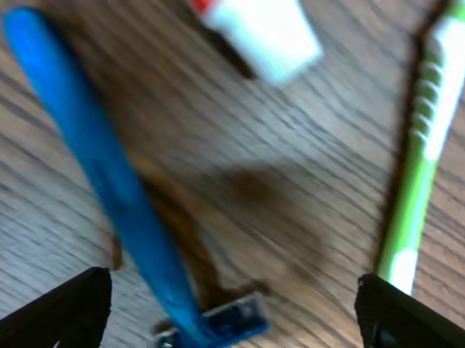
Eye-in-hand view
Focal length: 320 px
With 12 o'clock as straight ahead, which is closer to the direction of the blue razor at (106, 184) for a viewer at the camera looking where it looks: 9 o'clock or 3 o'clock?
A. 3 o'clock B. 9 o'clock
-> B
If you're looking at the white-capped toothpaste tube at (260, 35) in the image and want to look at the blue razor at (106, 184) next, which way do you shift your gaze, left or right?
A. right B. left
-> B
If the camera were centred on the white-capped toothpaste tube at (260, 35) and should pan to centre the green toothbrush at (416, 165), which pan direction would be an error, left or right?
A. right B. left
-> B
